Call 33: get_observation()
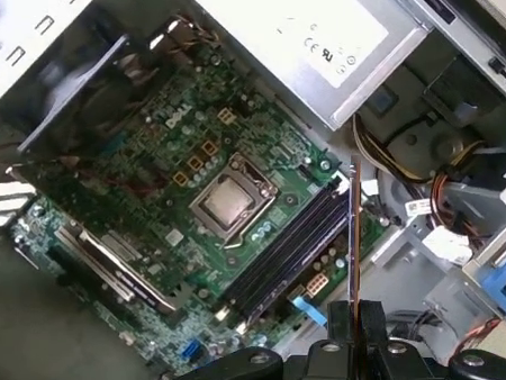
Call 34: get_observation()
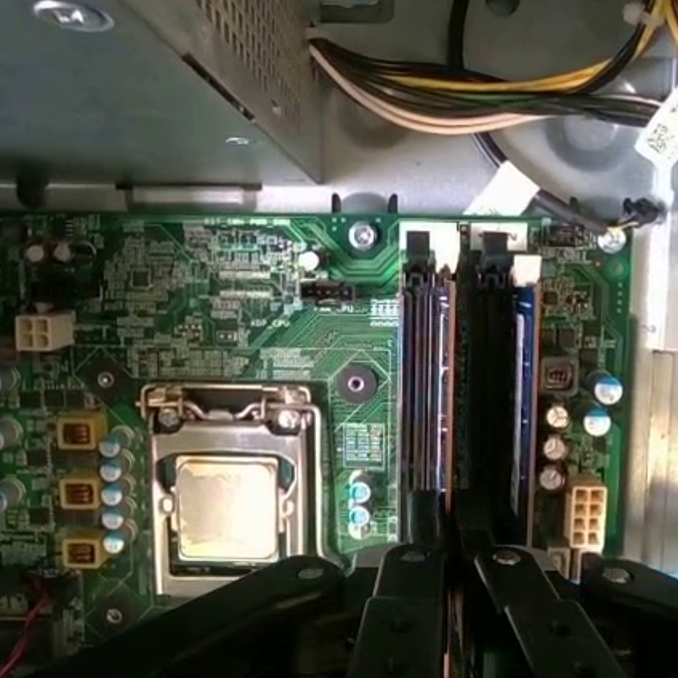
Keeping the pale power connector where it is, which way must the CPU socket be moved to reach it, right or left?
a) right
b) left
a)
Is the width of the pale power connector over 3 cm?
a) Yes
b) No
b)
